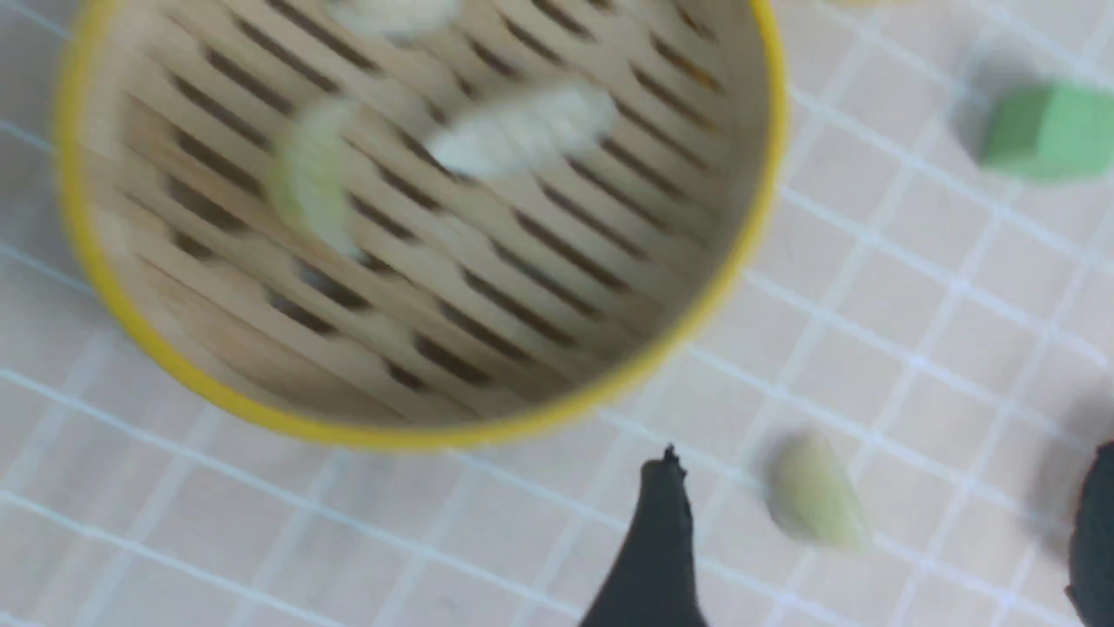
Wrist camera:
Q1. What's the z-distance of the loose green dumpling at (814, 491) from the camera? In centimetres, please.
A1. 32.4

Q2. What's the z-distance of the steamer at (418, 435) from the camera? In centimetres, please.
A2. 24.4

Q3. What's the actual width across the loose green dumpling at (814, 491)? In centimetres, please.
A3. 3.5

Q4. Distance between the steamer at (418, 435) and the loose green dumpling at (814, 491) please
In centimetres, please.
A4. 17.0

